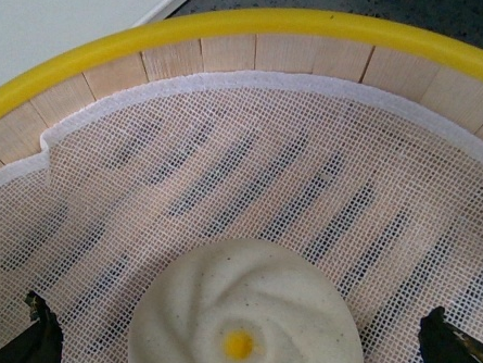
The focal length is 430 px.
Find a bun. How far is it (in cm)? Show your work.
Pixel: (244, 357)
Edge pixels: (129, 359), (361, 359)
Size in the image = 361 - 129 = 232 px
True size ≈ 5.2 cm
Depth = focal length · true size / size in the image = 430 · 5.2 / 232 = 9.6 cm
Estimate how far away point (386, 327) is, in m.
0.12
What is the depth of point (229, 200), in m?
0.14
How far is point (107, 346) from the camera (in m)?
0.12
